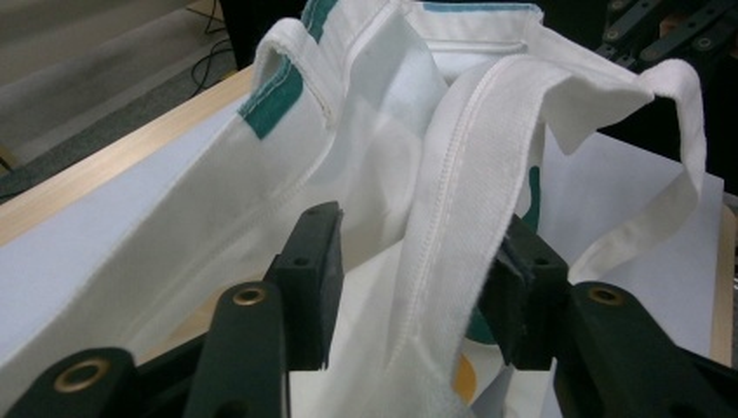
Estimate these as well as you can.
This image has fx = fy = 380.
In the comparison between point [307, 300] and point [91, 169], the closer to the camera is point [307, 300].
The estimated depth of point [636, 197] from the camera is 38 cm.
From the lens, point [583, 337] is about 6 cm away.
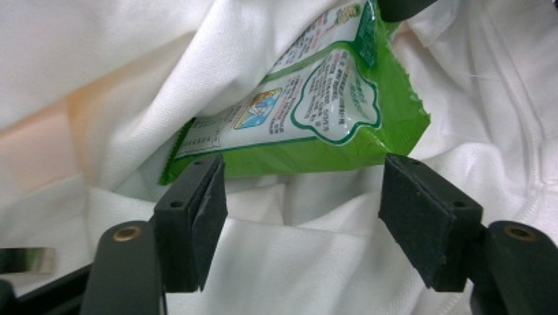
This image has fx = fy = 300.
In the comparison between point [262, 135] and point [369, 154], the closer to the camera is point [369, 154].
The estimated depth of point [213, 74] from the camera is 14 cm.
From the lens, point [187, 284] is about 7 cm away.
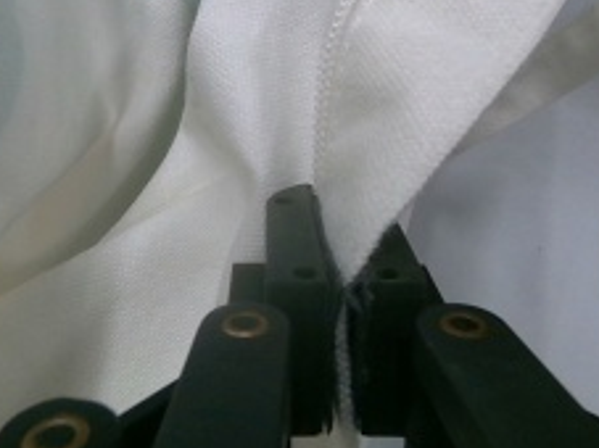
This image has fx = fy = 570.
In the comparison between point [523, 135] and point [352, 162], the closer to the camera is point [352, 162].
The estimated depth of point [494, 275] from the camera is 29 cm.
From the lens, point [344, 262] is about 10 cm away.
